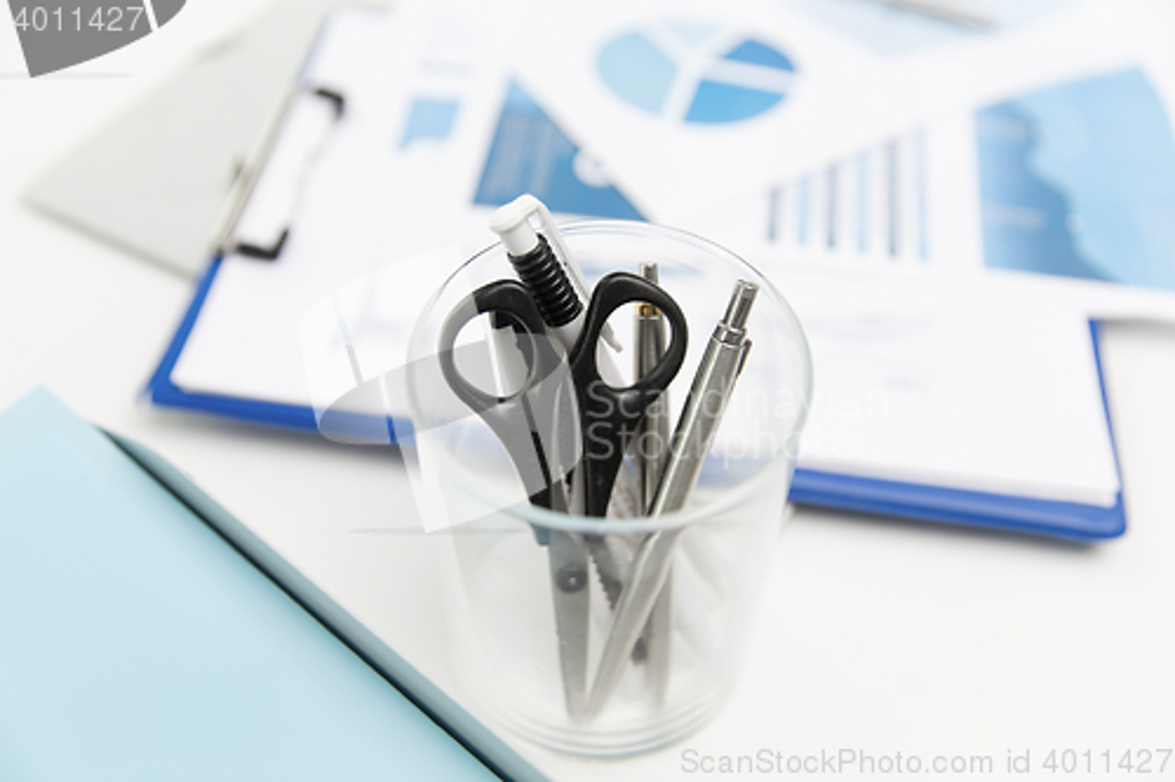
- the black scissor handle at pixel [626, 400] depth: 26.0 cm
- the transparent cup rim measured width: 7.5 cm
- the transparent cup rim distance from lens: 24.0 cm
- less depth (the metal clip on clipboard at pixel [280, 179] vs the scissors): The scissors
